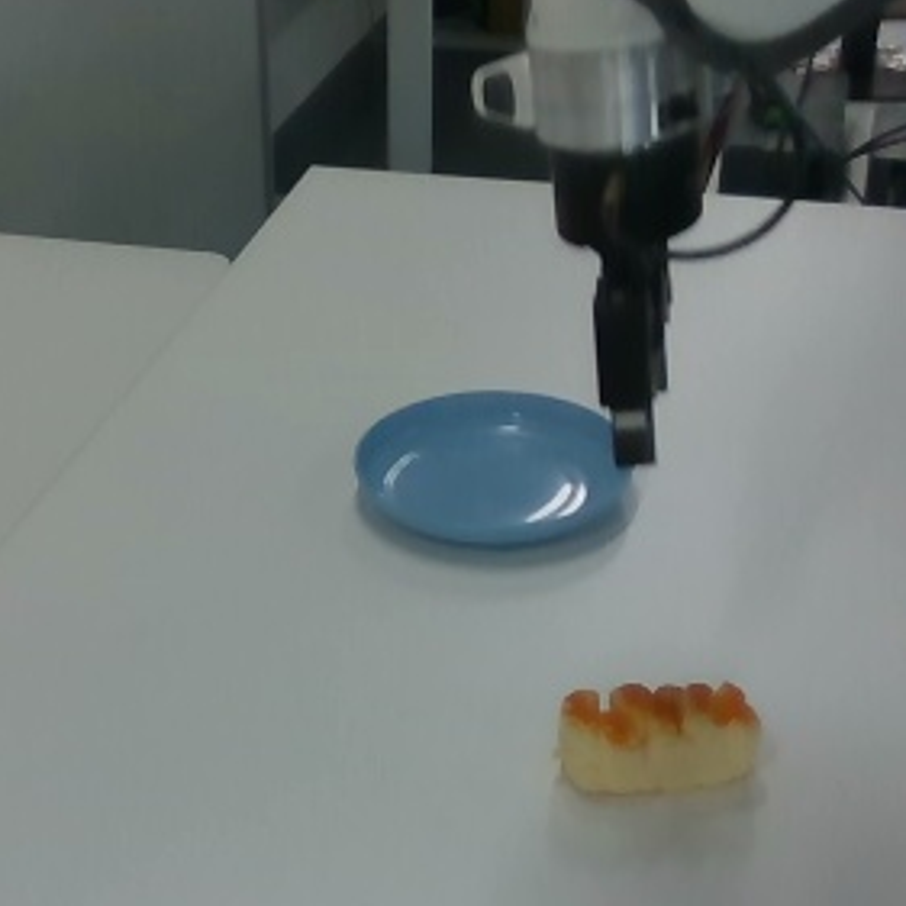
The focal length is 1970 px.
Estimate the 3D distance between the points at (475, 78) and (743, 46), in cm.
22.4
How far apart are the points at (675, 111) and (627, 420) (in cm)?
15.9
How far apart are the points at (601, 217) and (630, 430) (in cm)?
11.2
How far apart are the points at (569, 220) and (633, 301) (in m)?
0.061
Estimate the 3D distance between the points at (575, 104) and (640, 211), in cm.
6.4
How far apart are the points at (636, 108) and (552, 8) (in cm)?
6.3
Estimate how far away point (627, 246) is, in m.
1.000
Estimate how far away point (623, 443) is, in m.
1.040
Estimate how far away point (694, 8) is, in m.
0.837
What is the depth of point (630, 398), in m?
1.006
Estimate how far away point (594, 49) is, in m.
0.949
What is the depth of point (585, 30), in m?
0.943
